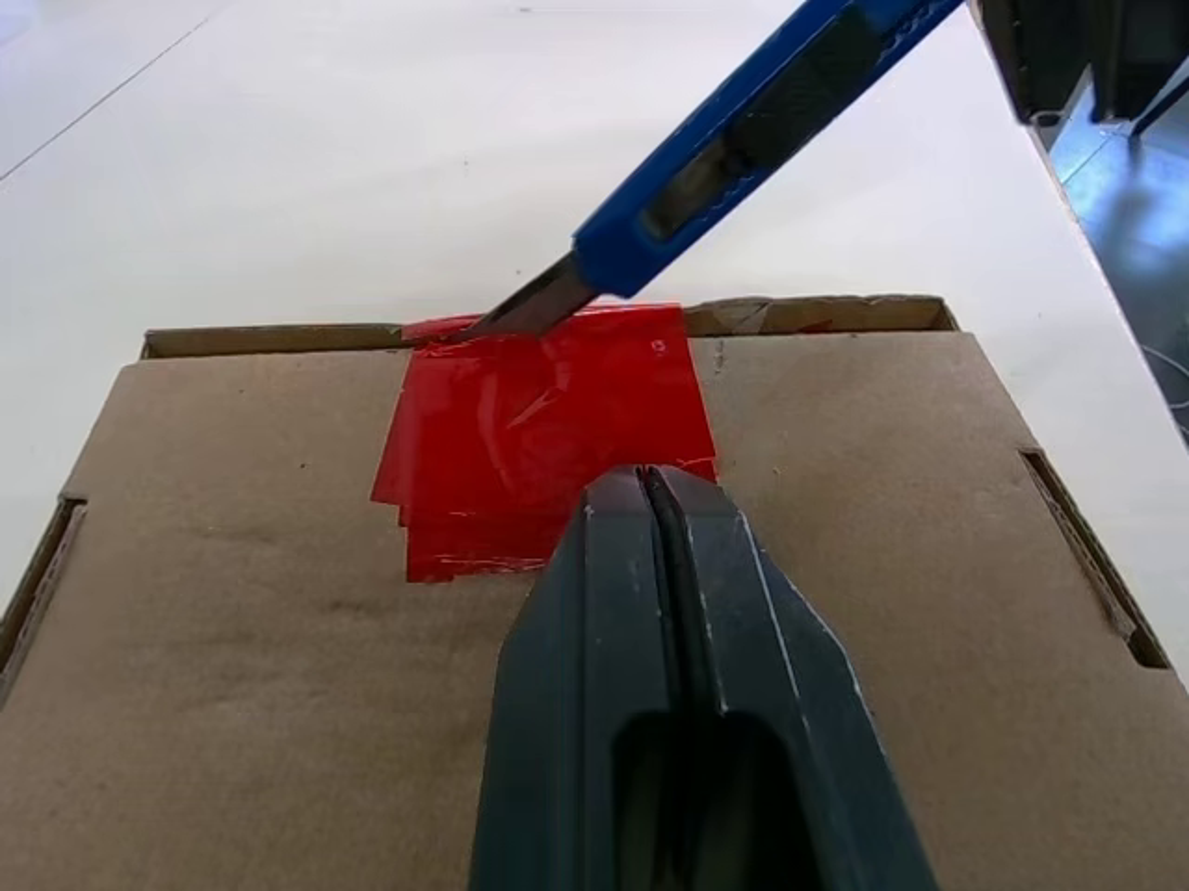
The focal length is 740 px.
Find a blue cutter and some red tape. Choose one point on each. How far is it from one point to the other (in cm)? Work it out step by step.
Blue cutter: pixel (744, 140), depth ~ 10.1 cm
Red tape: pixel (543, 429), depth ~ 11.4 cm
Difference across the image ~ 4.9 cm
Depth difference = 11.4 - 10.1 = 1.3 cm
Straight-line distance = sqrt(difference across the image**2 + depth difference**2) = sqrt(4.9**2 + 1.3**2) = 5.1 cm
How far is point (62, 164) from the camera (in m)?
0.267
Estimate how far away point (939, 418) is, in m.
0.116
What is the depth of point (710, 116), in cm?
10.1
